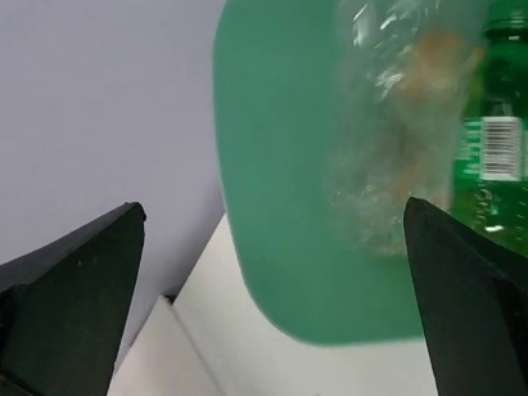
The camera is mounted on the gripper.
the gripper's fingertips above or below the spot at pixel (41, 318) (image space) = above
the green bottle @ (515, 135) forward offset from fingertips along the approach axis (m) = 0.077
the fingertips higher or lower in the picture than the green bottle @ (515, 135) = lower
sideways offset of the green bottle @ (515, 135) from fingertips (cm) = 11.2 right
